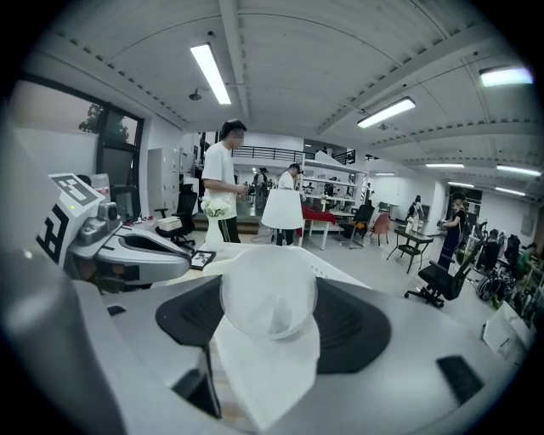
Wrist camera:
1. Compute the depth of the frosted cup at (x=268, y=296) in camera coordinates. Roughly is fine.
9 cm
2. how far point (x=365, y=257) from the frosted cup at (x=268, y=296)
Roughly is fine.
282 cm
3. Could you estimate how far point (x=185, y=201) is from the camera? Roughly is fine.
196 cm
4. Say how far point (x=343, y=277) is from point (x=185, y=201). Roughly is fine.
241 cm
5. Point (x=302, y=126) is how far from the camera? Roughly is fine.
300 cm
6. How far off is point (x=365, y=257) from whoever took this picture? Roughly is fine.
211 cm
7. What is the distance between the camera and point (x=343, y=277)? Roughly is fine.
24 cm
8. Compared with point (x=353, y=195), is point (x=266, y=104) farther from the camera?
No
